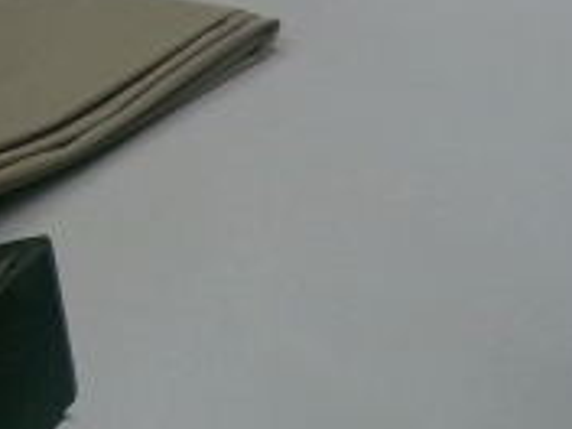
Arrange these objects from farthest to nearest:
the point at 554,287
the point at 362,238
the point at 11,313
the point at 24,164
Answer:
the point at 24,164
the point at 362,238
the point at 554,287
the point at 11,313

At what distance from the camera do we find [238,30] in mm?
331

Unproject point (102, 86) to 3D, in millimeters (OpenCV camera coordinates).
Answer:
(-75, -52, 309)

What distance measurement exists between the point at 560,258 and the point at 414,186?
0.057 meters

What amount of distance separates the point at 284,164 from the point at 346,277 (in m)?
0.068

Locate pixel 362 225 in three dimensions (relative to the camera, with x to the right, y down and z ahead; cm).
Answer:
(2.4, 0.4, 21.5)

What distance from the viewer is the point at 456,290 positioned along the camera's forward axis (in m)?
0.183

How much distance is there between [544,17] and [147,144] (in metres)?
0.179

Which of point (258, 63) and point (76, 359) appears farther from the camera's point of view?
point (258, 63)

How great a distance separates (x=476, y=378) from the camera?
0.158 meters

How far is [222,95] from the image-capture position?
0.307m

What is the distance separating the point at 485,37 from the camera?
30.3cm

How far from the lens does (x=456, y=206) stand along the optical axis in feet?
0.696

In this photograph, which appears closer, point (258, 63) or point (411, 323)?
point (411, 323)

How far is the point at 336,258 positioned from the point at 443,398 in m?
0.061

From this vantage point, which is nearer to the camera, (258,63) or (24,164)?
(24,164)

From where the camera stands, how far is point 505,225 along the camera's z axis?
20.0 centimetres

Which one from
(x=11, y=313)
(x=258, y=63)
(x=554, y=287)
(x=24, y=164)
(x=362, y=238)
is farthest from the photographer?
(x=258, y=63)

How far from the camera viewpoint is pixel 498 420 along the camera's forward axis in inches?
5.77

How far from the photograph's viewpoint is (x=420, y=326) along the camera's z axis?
0.176 m

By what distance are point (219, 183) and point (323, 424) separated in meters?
0.114

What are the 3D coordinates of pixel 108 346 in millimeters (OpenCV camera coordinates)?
(-48, 36, 197)

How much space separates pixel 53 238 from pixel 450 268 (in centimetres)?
13.4
